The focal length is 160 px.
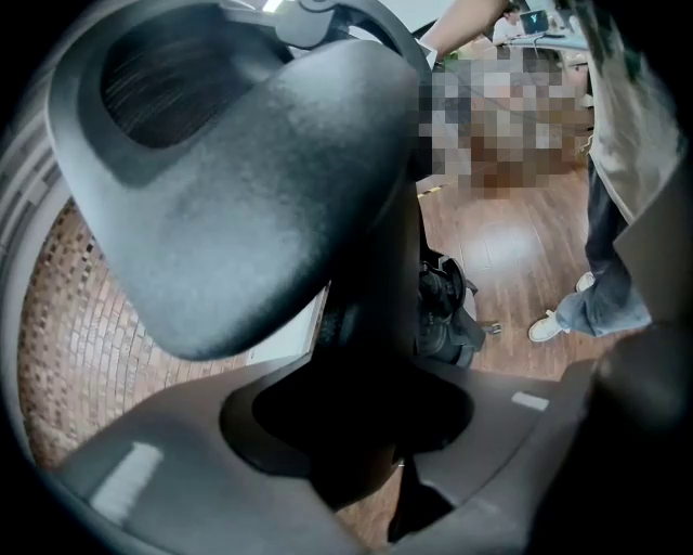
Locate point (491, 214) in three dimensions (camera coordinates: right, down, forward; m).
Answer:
(1.002, -0.417, 0.878)

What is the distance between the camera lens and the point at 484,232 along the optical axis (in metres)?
0.889

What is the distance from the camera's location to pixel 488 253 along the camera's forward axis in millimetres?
839

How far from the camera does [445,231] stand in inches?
44.16

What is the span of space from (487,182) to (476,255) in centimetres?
65.3

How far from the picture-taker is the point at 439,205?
1249mm

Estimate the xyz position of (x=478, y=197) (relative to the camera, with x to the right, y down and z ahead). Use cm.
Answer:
(100.5, -58.5, 98.5)

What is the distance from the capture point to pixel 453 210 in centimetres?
112.4

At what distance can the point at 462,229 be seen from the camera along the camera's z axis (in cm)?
101.7

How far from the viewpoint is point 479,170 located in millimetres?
1021

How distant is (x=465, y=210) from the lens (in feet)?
3.416

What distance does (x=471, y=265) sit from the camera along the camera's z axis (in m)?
0.902

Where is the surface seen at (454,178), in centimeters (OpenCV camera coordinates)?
(97.7, -87.3, 120.3)
